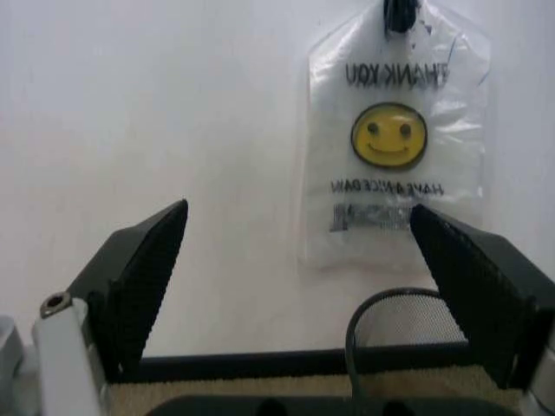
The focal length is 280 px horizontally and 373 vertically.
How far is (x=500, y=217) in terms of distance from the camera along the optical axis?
0.579 metres

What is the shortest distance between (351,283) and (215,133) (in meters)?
0.361

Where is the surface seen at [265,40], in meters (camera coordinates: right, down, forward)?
(-0.016, -0.212, 0.467)

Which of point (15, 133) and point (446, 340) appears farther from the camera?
point (446, 340)

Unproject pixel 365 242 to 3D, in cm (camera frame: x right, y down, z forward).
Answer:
(18.0, 4.8, 56.3)

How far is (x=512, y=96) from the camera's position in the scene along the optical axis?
0.517 meters

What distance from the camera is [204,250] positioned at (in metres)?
0.557

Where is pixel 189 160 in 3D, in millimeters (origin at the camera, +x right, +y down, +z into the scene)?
(-156, -68, 510)

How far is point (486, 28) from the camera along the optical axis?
483 mm

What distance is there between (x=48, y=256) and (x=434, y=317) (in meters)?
0.815

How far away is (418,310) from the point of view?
628mm

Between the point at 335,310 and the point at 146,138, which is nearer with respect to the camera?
the point at 146,138

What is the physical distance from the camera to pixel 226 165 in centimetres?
51.7

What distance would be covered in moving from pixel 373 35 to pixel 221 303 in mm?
474

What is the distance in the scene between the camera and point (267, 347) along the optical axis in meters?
0.627

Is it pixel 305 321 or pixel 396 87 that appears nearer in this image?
pixel 396 87

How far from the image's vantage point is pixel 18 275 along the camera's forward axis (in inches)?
21.49

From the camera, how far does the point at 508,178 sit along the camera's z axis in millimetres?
559

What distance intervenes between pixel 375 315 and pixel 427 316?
12.4cm

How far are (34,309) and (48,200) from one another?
0.189 meters

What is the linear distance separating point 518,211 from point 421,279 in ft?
0.784
